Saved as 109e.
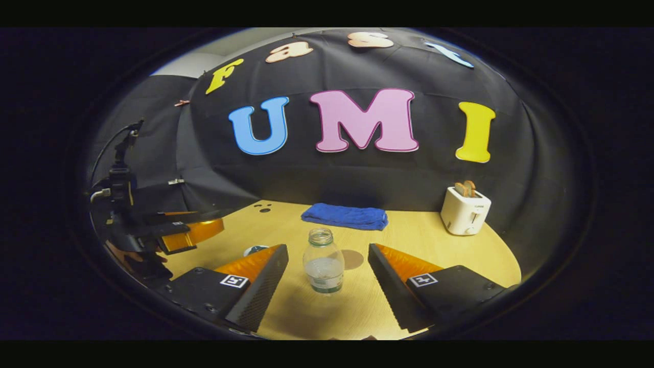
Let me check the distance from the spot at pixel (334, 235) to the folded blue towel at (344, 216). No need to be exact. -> 122 mm
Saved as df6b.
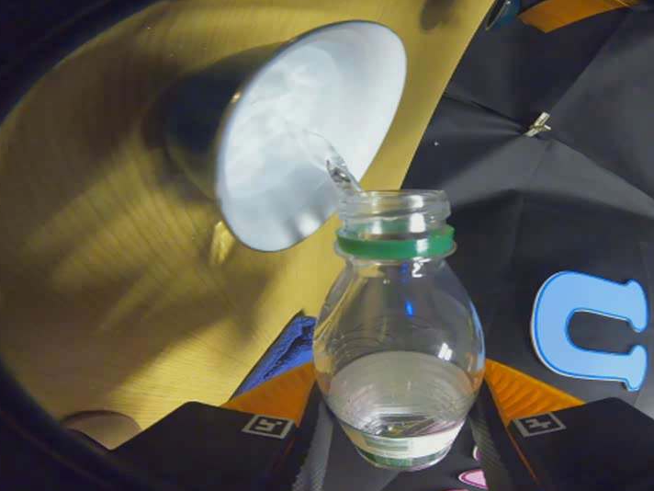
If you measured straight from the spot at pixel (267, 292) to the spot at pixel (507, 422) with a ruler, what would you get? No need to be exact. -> 149 mm
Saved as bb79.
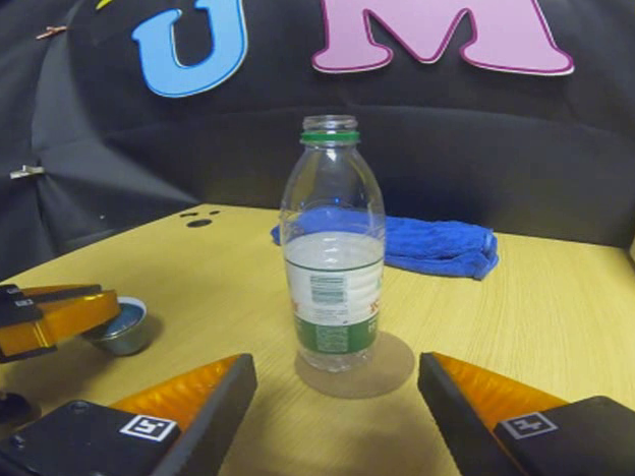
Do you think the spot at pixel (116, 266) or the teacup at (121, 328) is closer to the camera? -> The teacup at (121, 328)
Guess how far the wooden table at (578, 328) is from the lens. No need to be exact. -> 236 mm
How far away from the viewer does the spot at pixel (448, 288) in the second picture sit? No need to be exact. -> 82 mm
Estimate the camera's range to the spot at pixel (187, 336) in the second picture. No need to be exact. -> 115 mm
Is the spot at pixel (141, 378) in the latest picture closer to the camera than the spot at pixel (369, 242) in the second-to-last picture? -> No
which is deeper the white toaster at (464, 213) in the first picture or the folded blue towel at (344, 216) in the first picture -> The folded blue towel
